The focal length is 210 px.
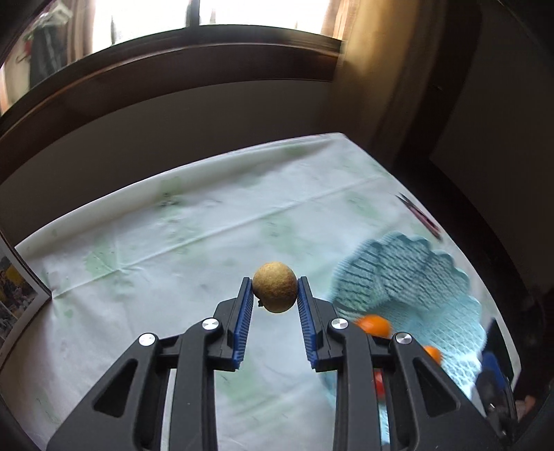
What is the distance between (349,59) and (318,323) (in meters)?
0.777

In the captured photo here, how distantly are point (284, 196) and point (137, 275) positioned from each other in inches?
8.32

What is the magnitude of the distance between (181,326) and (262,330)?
3.07 inches

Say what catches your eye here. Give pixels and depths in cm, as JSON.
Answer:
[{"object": "light blue lattice basket", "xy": [415, 277], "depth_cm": 20.9}, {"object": "pale green-patterned tablecloth", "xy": [207, 226], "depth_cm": 24.3}, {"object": "small round brown-yellow fruit", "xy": [275, 292], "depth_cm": 10.6}]

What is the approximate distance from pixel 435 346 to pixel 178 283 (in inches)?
11.90

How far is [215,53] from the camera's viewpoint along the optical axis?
0.378 m

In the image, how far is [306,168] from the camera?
33.3 centimetres

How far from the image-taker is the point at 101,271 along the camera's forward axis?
18.5 cm

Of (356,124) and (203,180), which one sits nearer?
(203,180)

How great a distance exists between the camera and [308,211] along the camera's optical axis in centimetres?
27.7

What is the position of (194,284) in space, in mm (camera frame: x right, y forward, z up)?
(-81, 200, -56)

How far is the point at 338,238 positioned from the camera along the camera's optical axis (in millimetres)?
256

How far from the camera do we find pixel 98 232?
8.33 inches

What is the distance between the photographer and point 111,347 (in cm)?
14.2

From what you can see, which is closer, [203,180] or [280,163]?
[203,180]

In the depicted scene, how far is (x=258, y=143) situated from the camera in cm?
65.0

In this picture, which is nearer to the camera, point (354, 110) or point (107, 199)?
point (107, 199)

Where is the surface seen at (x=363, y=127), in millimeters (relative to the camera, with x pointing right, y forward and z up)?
(316, 650, 364)
